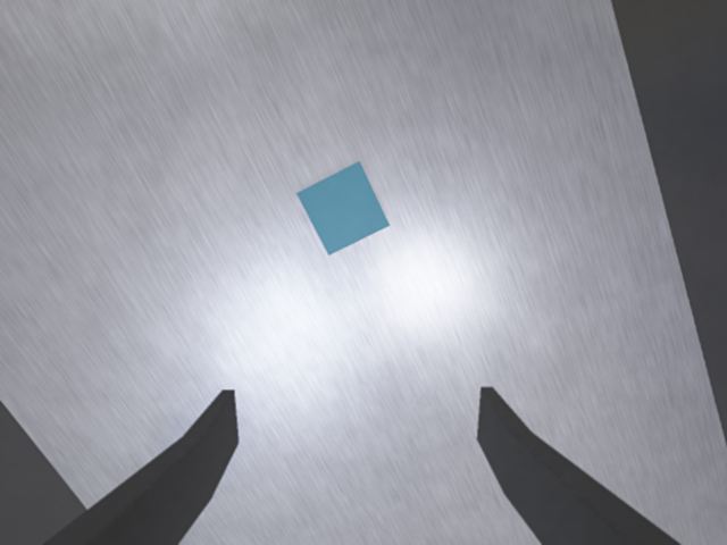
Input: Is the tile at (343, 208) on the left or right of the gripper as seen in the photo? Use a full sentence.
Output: In the photo, the tile at (343, 208) is found to the left of the gripper.
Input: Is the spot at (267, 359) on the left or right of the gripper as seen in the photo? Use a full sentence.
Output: In the photo, the spot at (267, 359) is found to the left of the gripper.
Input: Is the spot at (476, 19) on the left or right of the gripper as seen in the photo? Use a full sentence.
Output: In the photo, the spot at (476, 19) is found to the right of the gripper.
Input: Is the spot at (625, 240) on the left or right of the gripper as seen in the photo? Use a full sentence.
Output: In the photo, the spot at (625, 240) is found to the right of the gripper.
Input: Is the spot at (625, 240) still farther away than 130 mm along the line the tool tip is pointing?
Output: Yes
